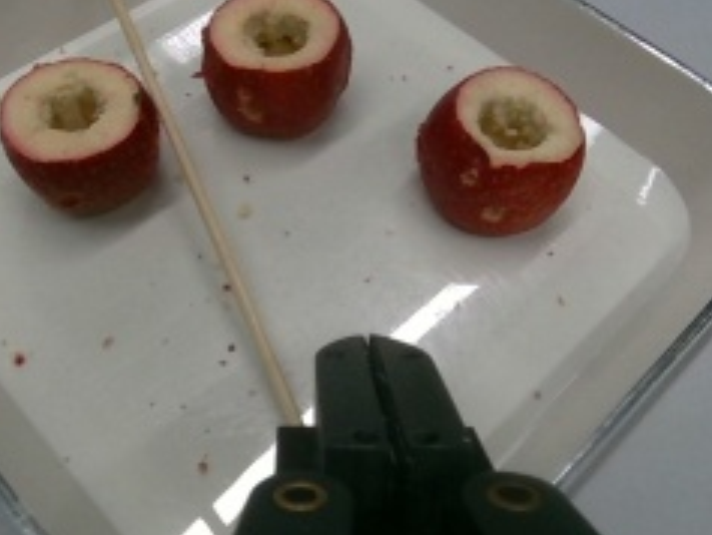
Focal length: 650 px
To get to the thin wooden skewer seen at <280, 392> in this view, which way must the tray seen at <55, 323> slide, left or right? right
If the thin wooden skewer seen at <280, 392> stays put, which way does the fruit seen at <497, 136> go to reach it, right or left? left
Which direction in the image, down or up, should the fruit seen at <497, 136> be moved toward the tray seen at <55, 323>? down
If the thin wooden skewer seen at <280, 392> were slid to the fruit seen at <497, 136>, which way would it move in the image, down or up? up
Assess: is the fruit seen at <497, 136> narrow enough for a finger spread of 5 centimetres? Yes
